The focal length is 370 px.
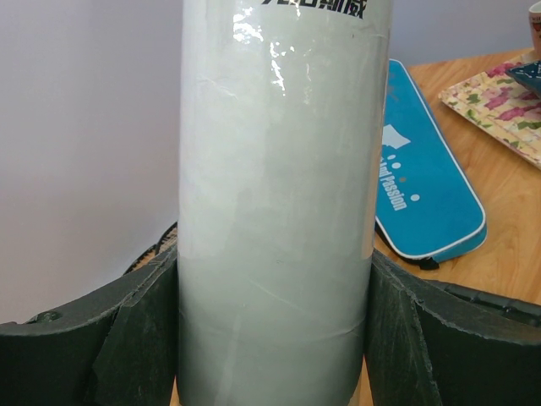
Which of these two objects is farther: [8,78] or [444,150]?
[8,78]

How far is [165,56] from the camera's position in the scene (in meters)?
0.690

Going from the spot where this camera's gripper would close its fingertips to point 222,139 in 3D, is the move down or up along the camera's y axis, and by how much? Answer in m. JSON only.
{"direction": "up", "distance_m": 0.035}

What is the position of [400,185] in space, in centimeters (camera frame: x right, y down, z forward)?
(16.9, -2.3, 47.3)

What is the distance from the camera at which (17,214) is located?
1.867 feet

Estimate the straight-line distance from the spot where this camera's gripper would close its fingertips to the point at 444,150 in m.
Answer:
0.431

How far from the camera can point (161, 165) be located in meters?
0.711

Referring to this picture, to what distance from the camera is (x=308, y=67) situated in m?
0.087

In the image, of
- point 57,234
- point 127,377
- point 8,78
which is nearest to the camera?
point 127,377

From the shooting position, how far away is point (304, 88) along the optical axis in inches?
3.47

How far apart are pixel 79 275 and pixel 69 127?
0.252 metres

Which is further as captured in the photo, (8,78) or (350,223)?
(8,78)

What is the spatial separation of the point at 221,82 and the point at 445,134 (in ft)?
1.800

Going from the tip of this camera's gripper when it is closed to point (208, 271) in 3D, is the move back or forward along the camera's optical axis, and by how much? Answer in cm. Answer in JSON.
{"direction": "back", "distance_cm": 5.0}

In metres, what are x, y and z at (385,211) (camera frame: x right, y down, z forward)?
(0.142, 0.010, 0.450)

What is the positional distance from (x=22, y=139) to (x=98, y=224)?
177mm

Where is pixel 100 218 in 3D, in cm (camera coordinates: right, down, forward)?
(-30.0, 2.8, 64.8)

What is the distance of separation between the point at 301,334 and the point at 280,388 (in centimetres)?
1.7

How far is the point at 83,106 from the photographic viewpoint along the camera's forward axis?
61.1 cm

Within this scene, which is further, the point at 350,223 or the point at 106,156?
the point at 106,156

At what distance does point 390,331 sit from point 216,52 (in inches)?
3.42

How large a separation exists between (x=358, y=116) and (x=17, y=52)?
635 mm

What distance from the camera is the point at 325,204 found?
0.310 feet

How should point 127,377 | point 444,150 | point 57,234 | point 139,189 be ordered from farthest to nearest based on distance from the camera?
1. point 139,189
2. point 57,234
3. point 444,150
4. point 127,377

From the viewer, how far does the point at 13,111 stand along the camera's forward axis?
55.1 centimetres

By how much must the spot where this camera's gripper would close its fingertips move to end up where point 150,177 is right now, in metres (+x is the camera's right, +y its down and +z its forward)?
(-0.230, -0.068, 0.549)

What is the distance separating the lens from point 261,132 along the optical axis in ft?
0.294
